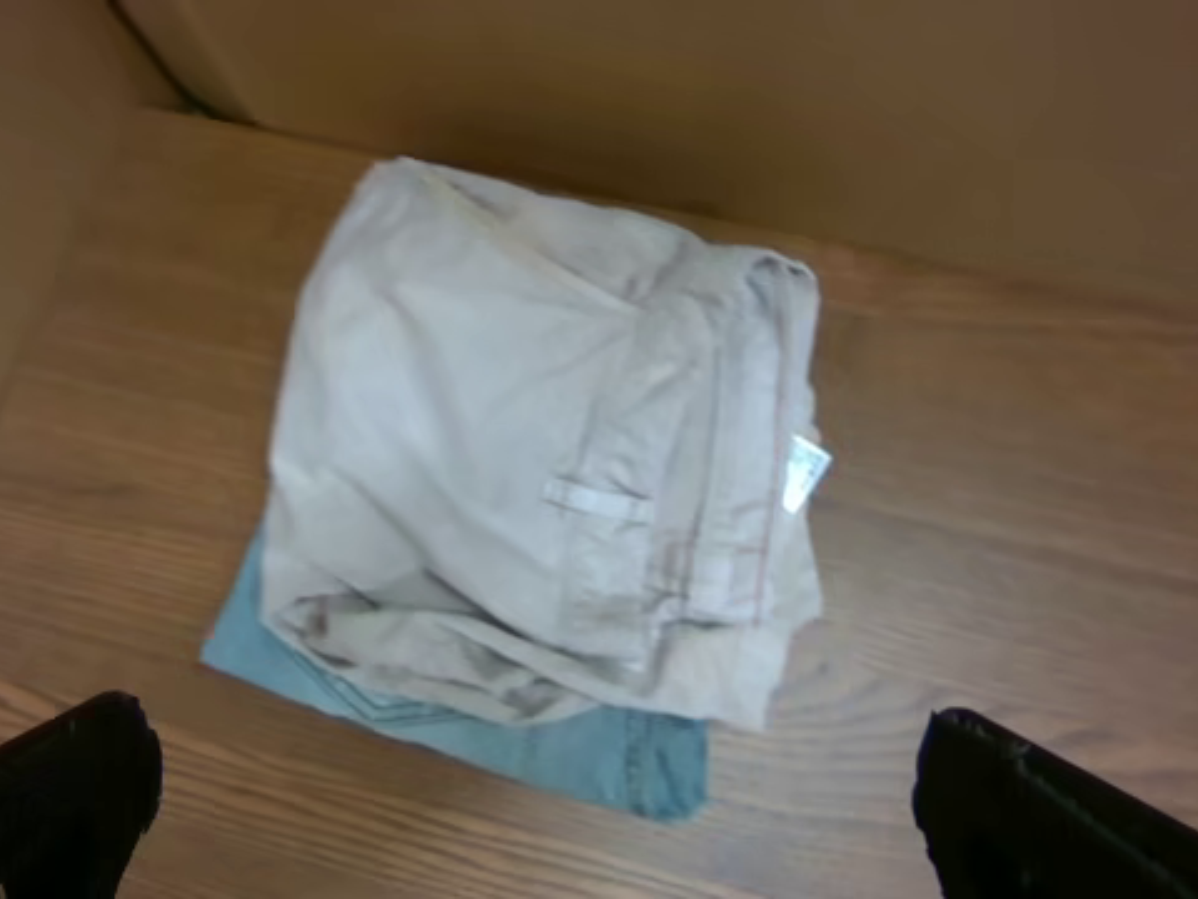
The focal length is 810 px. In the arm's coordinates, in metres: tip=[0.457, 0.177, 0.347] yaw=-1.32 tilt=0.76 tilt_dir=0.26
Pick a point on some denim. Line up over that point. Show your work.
Denim: pixel (487, 720)
Where the gripper would land: (541, 718)
Gap right in the picture ≈ -0.026 m
Gap up in the picture ≈ -0.002 m
Picture right, in the arm's axes = (cos(yaw), sin(yaw)) = (cos(-1.32), sin(-1.32)) = (0.248, -0.969)
Picture up, in the arm's axes = (-sin(yaw), cos(yaw)) = (0.969, 0.248)
Move = gap right · picture right + gap up · picture up = -0.026 · (0.248, -0.969) + (-0.002) · (0.969, 0.248) = (-0.008, 0.025) m
Target = tip + move = (0.457, 0.177) + (-0.008, 0.025) = (0.449, 0.202) m
Length of the move = √((-0.008)² + 0.025²) = 0.026 m
Lined up before moving (within 0.02 m)? 0.026 ≥ 0.02, so no
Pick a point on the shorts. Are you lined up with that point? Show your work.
Shorts: pixel (535, 475)
Where the gripper would land: (541, 718)
Gap right in the picture ≈ -0.004 m
Gap up in the picture ≈ 0.114 m
Picture right, in the arm's axes = (cos(yaw), sin(yaw)) = (cos(-1.32), sin(-1.32)) = (0.248, -0.969)
Picture up, in the arm's axes = (-sin(yaw), cos(yaw)) = (0.969, 0.248)
Move = gap right · picture right + gap up · picture up = -0.004 · (0.248, -0.969) + 0.114 · (0.969, 0.248) = (0.109, 0.032) m
Target = tip + move = (0.457, 0.177) + (0.109, 0.032) = (0.566, 0.209) m
Length of the move = √(0.109² + 0.032²) = 0.114 m
Lined up (within 0.02 m)? 0.114 ≥ 0.02, so no
